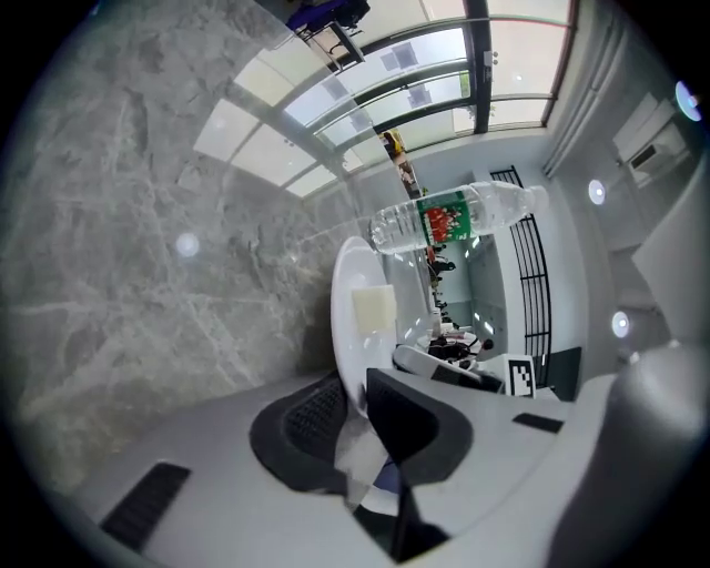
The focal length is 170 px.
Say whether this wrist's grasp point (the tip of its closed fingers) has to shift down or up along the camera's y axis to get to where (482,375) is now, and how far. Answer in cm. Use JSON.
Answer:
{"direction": "down", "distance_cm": 5.2}

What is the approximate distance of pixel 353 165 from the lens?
0.20 meters

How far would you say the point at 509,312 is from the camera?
10.255 ft

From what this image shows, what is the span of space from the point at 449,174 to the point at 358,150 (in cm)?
484.3

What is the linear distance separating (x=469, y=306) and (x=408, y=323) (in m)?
5.25

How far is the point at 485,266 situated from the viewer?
3808 millimetres

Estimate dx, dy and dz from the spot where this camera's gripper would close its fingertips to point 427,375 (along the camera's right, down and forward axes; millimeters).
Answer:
(68, 43, 50)

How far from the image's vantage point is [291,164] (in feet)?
0.34

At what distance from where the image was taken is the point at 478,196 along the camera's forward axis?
154 mm

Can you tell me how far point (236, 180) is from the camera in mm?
69

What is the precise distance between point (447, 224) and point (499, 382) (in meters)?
0.19

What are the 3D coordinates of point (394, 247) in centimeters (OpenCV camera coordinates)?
(5.0, -5.0, 21.7)

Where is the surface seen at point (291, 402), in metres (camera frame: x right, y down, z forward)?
(-0.029, 0.051, 0.062)

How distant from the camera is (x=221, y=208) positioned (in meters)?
0.06

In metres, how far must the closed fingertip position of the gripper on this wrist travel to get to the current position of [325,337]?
0.04

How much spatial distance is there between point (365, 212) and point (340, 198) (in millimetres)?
61

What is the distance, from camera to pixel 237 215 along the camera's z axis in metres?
0.07

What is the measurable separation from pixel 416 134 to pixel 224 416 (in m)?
4.44

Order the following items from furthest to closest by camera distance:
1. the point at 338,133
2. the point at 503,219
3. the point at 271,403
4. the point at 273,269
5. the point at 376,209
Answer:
1. the point at 376,209
2. the point at 338,133
3. the point at 503,219
4. the point at 273,269
5. the point at 271,403

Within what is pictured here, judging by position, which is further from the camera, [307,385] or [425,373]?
[425,373]

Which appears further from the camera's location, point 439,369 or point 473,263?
point 473,263

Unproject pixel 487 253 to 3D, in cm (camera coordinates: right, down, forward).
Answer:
(333.9, -81.7, 363.4)

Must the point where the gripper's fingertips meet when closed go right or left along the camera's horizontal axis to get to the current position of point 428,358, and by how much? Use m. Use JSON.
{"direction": "right", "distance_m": 0.072}

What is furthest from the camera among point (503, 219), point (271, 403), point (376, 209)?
point (376, 209)

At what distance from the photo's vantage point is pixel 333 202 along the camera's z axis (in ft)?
0.49

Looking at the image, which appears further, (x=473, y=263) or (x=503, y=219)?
(x=473, y=263)

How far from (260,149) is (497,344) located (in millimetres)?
5361
